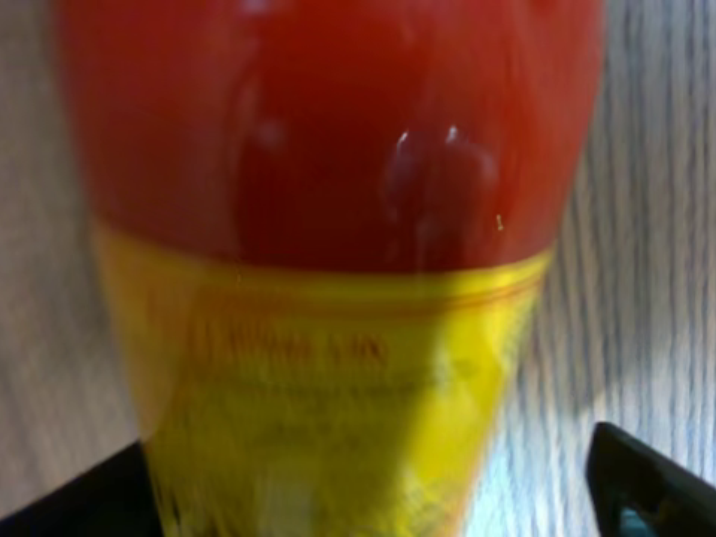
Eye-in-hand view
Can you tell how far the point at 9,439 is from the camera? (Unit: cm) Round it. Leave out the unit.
13
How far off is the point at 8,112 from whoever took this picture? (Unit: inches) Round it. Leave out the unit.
4
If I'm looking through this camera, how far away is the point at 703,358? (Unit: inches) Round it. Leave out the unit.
4
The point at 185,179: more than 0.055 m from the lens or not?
Yes.
